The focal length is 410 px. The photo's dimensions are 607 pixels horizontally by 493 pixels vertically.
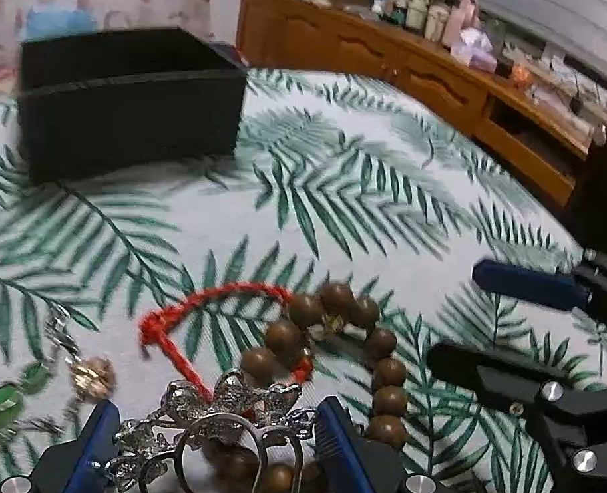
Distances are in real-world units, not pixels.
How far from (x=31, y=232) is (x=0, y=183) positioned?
0.056m

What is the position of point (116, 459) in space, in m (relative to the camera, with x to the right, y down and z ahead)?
(-0.050, 0.058, 0.093)

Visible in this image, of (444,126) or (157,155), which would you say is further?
(444,126)

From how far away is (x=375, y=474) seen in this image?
80 millimetres

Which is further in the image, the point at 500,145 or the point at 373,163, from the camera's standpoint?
the point at 500,145

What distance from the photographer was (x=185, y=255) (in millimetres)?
181

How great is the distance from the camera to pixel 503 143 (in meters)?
1.122

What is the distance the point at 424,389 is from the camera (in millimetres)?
163

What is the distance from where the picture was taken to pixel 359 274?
203mm

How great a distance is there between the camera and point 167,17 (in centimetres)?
181.0

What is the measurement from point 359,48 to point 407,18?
36.9 centimetres

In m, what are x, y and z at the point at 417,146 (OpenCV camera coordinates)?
(0.104, -0.091, 0.352)

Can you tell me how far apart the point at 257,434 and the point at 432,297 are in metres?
0.135

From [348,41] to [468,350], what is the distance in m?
1.642

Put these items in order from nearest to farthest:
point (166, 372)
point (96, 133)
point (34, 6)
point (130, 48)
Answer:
point (166, 372) < point (96, 133) < point (130, 48) < point (34, 6)

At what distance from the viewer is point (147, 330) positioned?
142 millimetres

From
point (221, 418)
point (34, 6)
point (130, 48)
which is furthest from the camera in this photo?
point (34, 6)

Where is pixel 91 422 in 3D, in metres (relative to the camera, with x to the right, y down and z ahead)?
(-0.054, 0.045, 0.089)

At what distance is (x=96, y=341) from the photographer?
136mm

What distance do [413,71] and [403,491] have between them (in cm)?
147.1

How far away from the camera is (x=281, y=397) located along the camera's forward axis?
10.8 centimetres

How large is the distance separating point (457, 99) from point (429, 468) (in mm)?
1304

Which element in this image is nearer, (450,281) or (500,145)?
(450,281)
